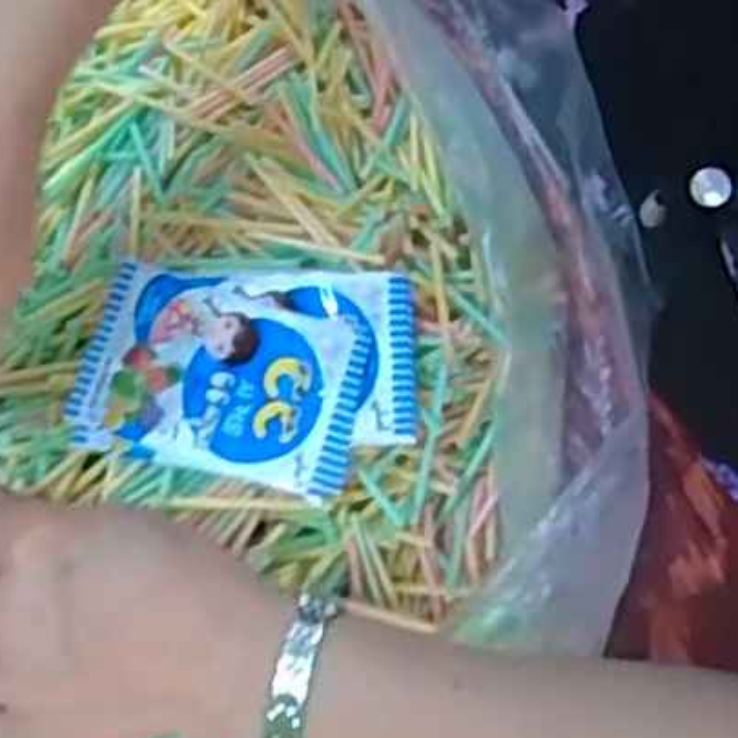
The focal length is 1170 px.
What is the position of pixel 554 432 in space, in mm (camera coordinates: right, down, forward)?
(77, 25, 504)

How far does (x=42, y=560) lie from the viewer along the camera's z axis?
0.389 metres

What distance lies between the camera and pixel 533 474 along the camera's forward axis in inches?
19.61

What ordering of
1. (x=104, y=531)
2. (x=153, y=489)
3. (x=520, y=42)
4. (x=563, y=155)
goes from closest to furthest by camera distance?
(x=104, y=531) → (x=153, y=489) → (x=563, y=155) → (x=520, y=42)

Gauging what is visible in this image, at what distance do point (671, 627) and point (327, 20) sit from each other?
0.298 meters

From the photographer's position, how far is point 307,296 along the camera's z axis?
47.4 cm

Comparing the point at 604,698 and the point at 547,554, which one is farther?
the point at 547,554

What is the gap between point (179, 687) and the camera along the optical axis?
15.20 inches

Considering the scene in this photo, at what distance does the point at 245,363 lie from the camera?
467mm

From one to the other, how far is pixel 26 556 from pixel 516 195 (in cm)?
25.3

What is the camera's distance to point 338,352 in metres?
0.469

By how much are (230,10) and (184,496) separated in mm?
217

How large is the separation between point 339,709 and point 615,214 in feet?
0.697

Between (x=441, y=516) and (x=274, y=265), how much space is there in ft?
0.408

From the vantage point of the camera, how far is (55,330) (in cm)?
47.4

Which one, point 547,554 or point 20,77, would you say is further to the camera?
point 547,554

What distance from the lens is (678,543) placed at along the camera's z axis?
0.517 metres

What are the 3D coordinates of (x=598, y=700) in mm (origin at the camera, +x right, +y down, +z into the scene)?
(68, 97, 375)

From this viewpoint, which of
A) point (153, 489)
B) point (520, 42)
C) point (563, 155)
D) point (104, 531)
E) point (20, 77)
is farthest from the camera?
point (520, 42)

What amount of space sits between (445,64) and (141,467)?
21.1 cm

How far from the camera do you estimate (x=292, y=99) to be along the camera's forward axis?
0.496 m

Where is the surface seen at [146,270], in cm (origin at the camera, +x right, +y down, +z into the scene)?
(-8.9, -4.0, 46.7)
